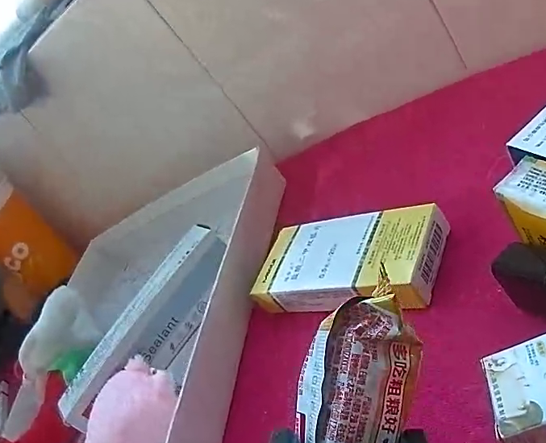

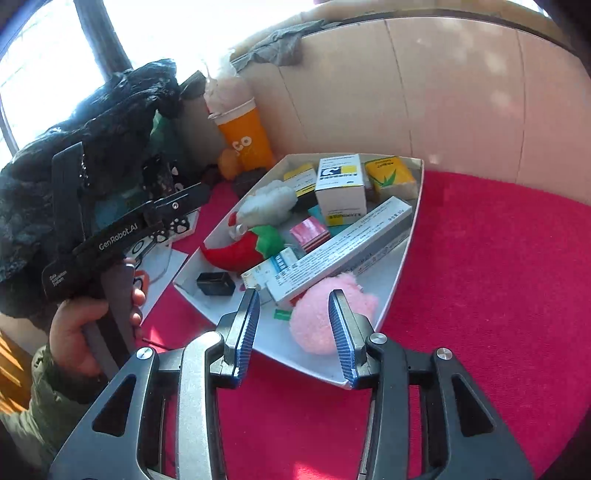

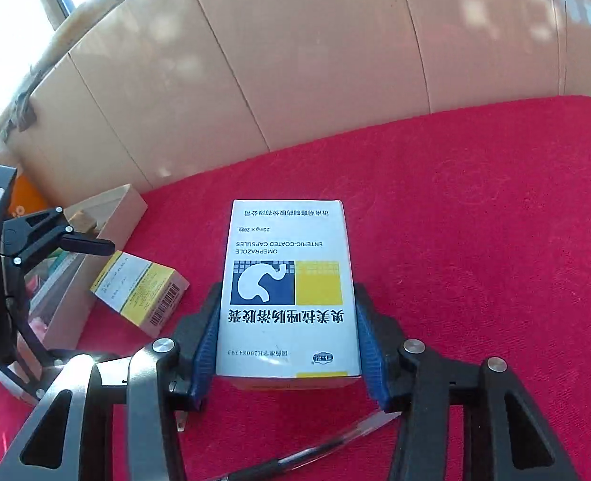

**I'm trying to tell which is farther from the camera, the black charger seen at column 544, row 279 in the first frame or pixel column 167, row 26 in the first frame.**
Pixel column 167, row 26 in the first frame

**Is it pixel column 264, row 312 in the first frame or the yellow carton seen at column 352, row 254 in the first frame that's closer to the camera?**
The yellow carton seen at column 352, row 254 in the first frame

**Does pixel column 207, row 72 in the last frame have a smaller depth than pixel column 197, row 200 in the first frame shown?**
Yes

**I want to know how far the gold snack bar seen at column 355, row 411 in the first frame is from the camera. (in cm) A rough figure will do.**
Approximately 10 cm

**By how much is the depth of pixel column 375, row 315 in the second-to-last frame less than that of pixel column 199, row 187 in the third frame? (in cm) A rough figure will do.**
17 cm

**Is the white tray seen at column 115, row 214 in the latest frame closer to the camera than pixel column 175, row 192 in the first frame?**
Yes

